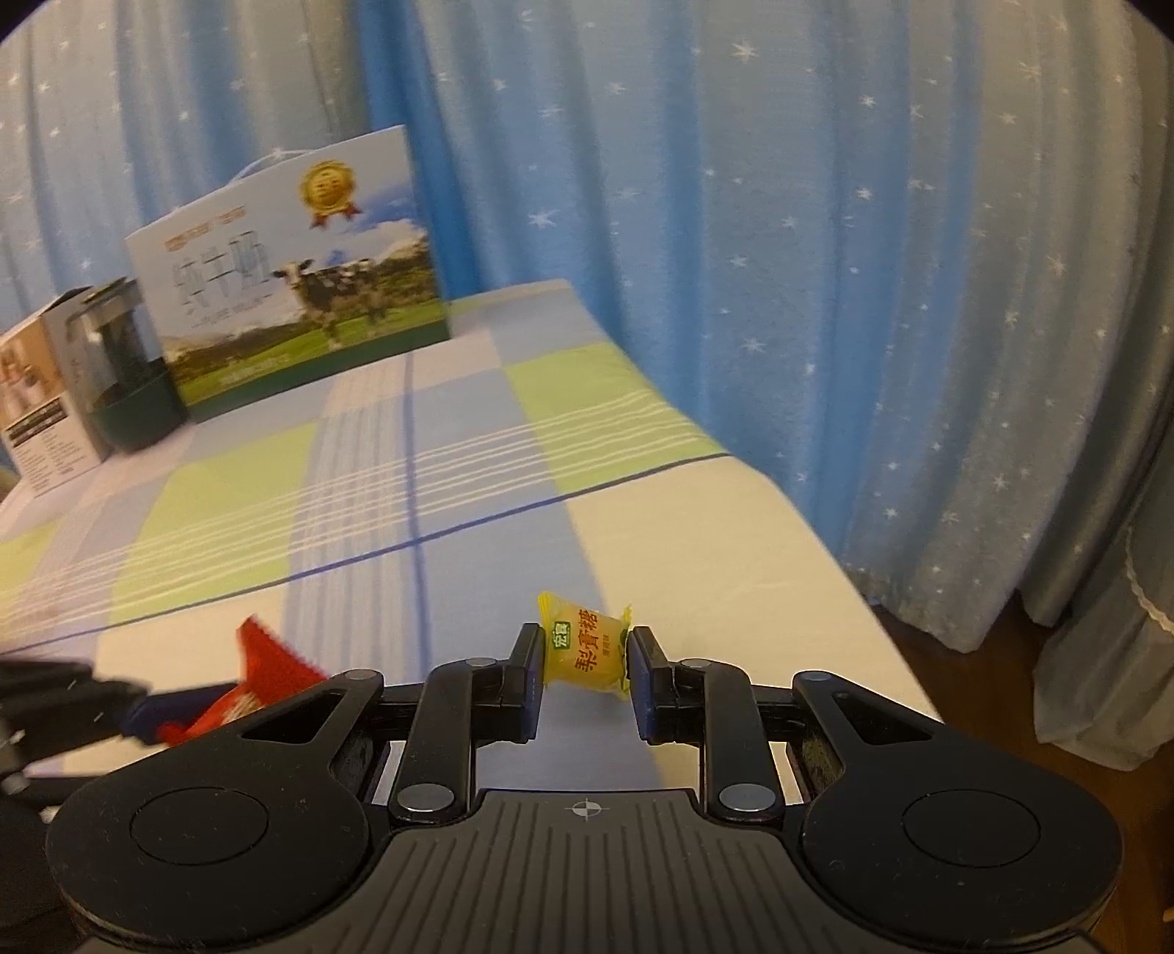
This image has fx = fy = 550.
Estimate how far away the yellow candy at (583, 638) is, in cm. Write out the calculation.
Physical size ≈ 2.1 cm
Edge pixels: (577, 684), (588, 610)
Size in the image = sqrt((588 - 577)^2 + (684 - 610)^2) = 75 px
Depth = focal length * physical size / size in the image = 550 * 2.1 / 75 = 15.4 cm
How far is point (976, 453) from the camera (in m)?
0.73
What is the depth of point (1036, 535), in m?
0.72
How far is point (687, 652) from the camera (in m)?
0.20
